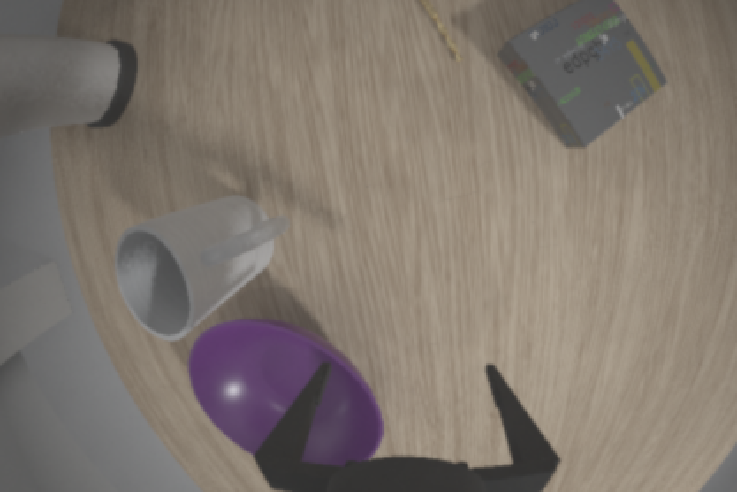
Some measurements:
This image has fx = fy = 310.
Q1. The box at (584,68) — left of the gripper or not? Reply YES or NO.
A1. NO

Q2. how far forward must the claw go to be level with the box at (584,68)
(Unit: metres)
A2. 0.052 metres

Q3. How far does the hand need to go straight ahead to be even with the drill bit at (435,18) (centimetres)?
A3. 8.1 centimetres

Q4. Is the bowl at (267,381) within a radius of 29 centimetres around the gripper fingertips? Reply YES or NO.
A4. YES

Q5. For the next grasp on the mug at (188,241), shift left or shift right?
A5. left

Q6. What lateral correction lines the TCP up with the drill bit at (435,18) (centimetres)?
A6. right by 1.7 centimetres

